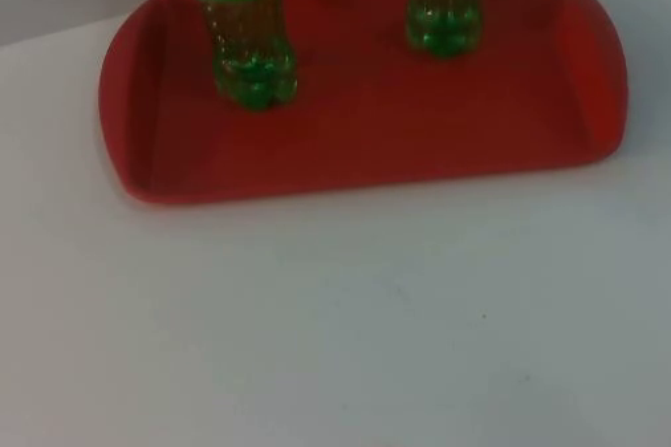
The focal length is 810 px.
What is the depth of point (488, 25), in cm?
67.6
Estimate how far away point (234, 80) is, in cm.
59.0
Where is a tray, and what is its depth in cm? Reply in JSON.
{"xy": [381, 113], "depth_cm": 60.6}
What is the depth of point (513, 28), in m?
0.67
